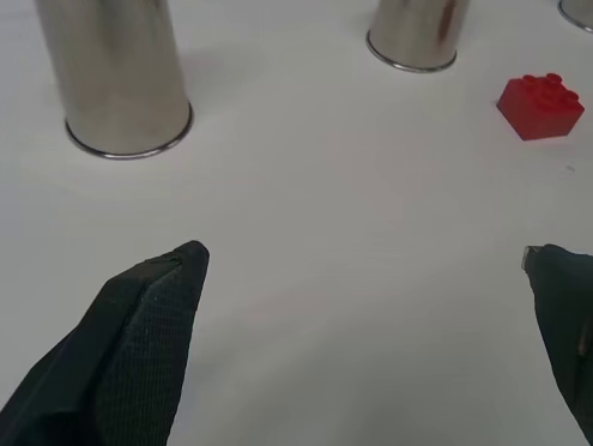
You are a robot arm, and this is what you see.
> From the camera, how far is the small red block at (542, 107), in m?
0.24 m
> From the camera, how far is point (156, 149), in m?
0.23 m
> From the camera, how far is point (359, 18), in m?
0.32 m
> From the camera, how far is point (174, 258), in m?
0.09 m
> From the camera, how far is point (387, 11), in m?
0.27 m
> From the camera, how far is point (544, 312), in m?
0.09 m
